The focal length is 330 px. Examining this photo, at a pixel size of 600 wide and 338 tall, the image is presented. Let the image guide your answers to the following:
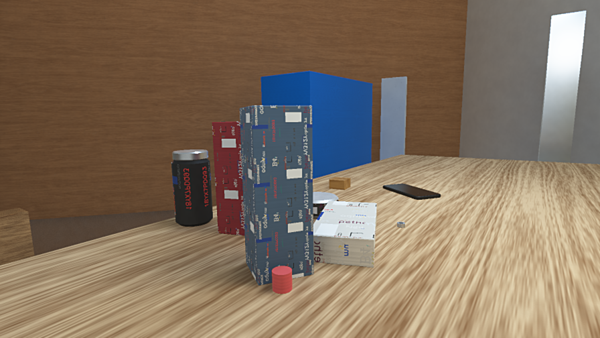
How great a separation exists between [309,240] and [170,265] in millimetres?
191

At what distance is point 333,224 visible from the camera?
0.466 m

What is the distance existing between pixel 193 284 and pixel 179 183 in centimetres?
23.8

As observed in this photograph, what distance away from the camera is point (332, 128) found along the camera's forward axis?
83.34 inches

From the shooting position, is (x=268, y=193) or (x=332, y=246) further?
(x=332, y=246)

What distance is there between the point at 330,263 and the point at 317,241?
0.034 meters

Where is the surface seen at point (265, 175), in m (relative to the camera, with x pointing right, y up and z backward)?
(-0.038, -0.007, -0.358)

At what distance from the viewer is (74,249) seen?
0.491 metres

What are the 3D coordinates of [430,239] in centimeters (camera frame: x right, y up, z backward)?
(20.3, -10.9, -50.6)

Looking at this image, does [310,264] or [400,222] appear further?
[400,222]

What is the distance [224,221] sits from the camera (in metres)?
0.542

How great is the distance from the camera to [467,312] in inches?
12.44

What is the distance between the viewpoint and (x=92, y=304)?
341 millimetres

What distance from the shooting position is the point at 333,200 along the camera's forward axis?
628 millimetres

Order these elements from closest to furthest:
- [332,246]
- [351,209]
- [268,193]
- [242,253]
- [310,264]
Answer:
[268,193], [310,264], [332,246], [242,253], [351,209]

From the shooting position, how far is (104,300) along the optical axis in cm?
34.7

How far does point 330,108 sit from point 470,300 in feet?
5.963

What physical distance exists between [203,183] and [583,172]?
1.234 metres

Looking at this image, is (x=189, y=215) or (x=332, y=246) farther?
(x=189, y=215)

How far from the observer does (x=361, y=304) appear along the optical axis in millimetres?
331

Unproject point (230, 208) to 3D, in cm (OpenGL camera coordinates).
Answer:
(-11.5, -6.5, -53.6)

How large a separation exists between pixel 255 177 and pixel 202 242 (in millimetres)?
215

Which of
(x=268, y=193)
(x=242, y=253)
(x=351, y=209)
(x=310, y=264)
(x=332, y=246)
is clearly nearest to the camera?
(x=268, y=193)
